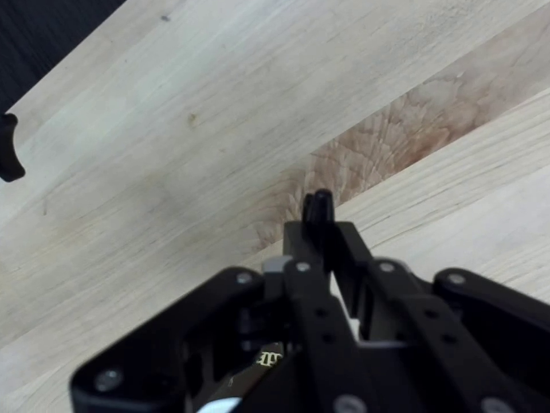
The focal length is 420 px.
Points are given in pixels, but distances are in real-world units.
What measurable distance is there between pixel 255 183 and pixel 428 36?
14.1cm

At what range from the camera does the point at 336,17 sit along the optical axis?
0.261 metres

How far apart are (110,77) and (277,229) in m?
0.160

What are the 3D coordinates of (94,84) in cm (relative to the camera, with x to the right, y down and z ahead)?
(-12.9, -8.7, 29.2)

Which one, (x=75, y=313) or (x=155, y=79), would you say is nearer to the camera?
(x=155, y=79)

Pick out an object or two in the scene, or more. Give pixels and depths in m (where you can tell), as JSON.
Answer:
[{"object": "marker", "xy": [323, 201], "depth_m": 0.170}, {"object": "cup", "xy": [251, 373]}]

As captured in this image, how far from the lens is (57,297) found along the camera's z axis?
1.161 ft

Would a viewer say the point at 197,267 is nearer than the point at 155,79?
No

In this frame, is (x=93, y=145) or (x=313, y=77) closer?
(x=313, y=77)

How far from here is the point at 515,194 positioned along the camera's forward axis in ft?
0.917

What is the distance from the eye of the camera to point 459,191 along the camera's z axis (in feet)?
0.929

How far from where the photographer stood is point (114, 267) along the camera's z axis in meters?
0.336

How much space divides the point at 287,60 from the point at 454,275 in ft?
0.624

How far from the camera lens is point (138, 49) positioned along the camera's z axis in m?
0.281

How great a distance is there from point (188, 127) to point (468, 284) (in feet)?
0.723

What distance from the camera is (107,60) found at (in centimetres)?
28.5

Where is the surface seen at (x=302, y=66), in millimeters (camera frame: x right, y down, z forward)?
(17, -89, 272)

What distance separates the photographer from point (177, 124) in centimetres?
29.3
